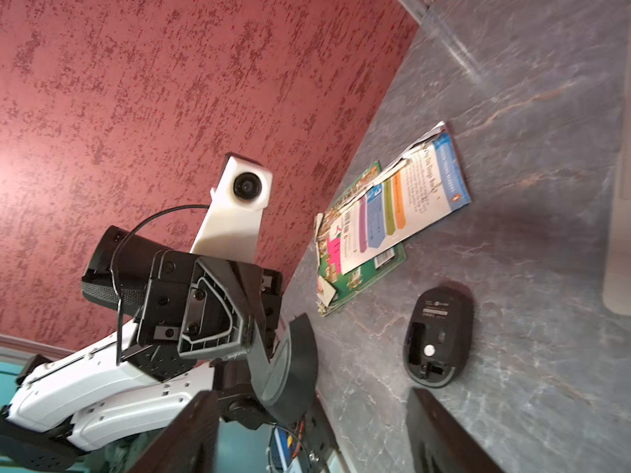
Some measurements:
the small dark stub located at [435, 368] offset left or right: 0.122 metres to the right
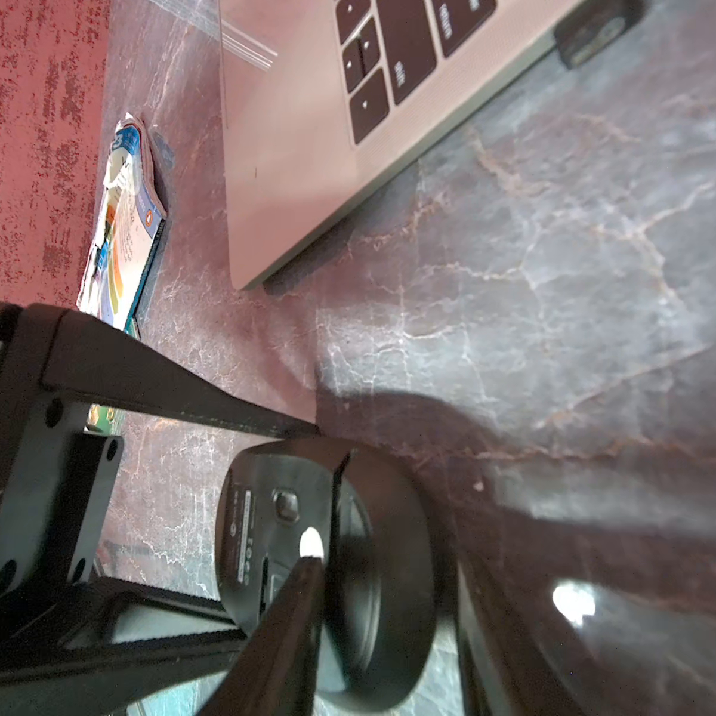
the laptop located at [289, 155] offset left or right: 0.040 metres to the left
